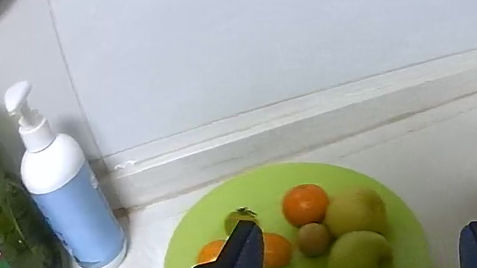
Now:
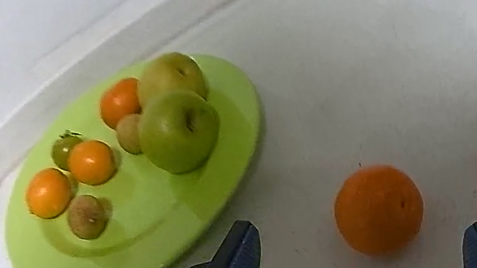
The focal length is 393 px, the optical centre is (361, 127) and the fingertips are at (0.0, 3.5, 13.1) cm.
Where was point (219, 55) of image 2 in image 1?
[386, 178]
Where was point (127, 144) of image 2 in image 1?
[305, 247]
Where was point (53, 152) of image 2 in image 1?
[226, 221]
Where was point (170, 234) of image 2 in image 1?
out of view
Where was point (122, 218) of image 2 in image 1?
out of view
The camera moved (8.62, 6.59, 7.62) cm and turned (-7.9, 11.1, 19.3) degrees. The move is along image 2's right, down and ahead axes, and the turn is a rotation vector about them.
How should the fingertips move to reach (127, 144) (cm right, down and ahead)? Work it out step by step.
In image 1: (305, 247)
Lens distortion: too large to triangulate
Depth ~ 23.5 cm
Right of the camera ~ -16.0 cm
Down from the camera ~ 1.2 cm
Offset = (right, down, depth) - fingertips = (-16.0, 1.2, 23.5) - (0.0, 3.5, 13.1) = (-16.0, -2.3, 10.4) cm
Between the fingers? no
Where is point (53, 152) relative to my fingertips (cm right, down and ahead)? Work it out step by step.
In image 1: (226, 221)
Lens distortion: too large to triangulate
Depth ~ 23.2 cm
Right of the camera ~ -23.5 cm
Down from the camera ~ 1.9 cm
Offset = (right, down, depth) - fingertips = (-23.5, 1.9, 23.2) - (0.0, 3.5, 13.1) = (-23.5, -1.6, 10.1) cm
Between the fingers? no
